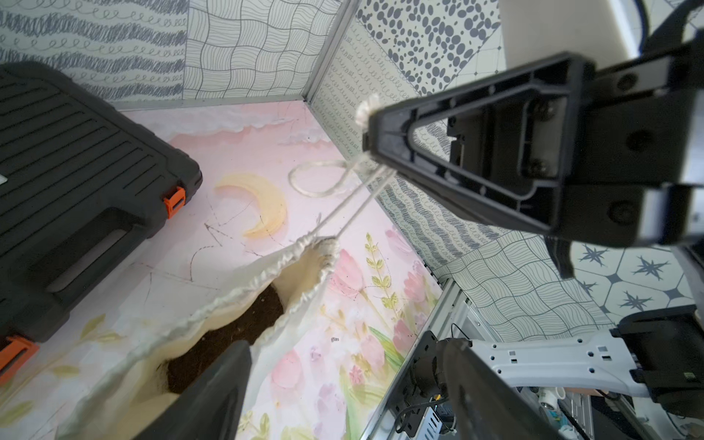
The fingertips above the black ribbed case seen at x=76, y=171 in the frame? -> no
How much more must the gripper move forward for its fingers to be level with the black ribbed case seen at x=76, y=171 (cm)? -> 25.0 cm
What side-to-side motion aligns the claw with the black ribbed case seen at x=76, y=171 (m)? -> left by 0.356 m
